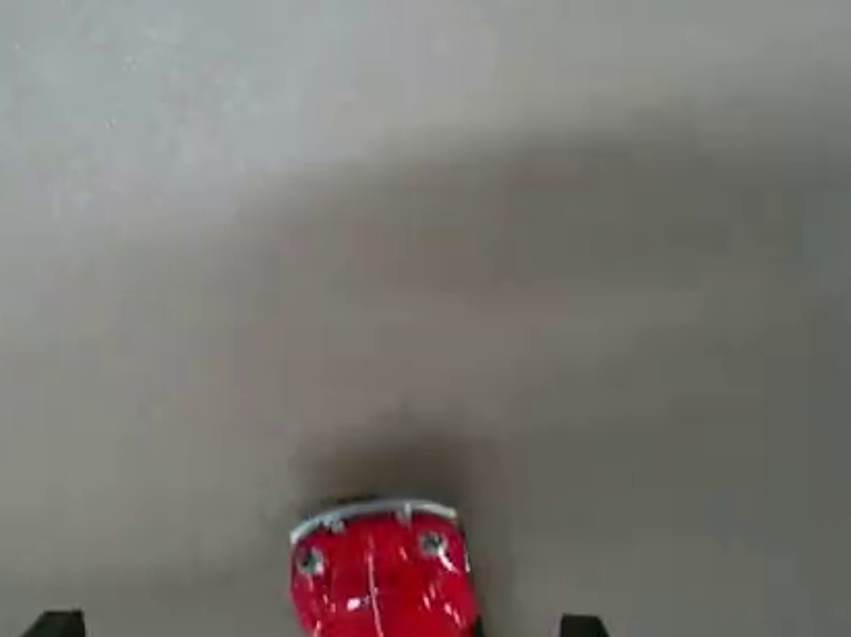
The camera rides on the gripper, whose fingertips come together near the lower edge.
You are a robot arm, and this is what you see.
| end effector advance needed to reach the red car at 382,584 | 37 millimetres. |
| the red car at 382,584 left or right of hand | Right. |
